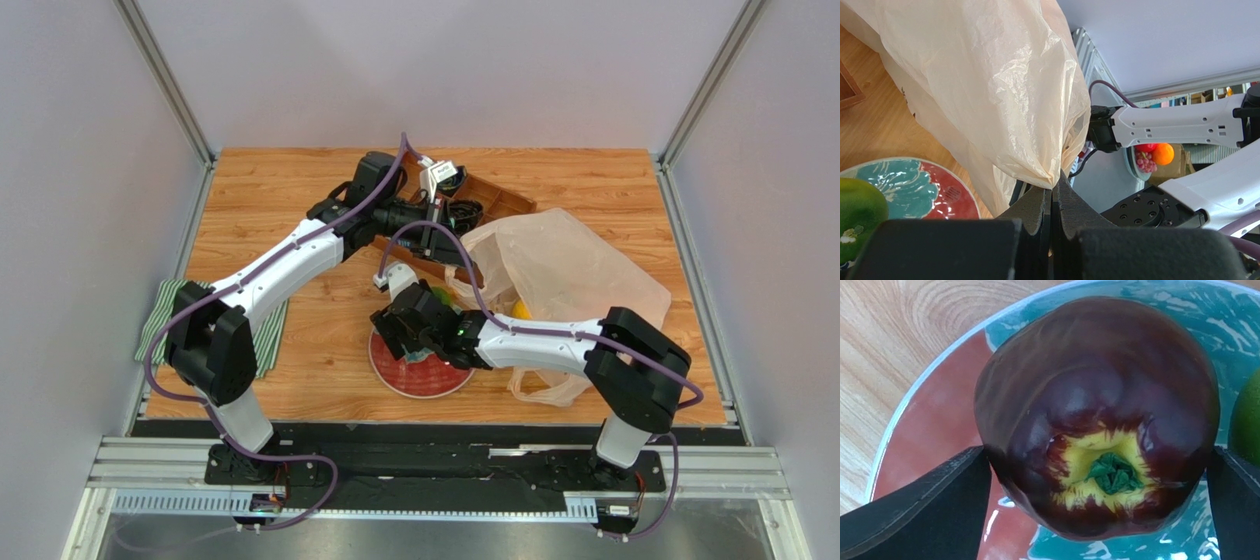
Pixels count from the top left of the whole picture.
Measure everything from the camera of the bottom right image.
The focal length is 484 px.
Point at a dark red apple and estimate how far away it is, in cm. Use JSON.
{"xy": [1098, 423], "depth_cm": 11.5}
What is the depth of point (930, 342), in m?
0.205
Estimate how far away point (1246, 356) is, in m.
0.186
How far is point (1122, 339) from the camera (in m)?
0.124
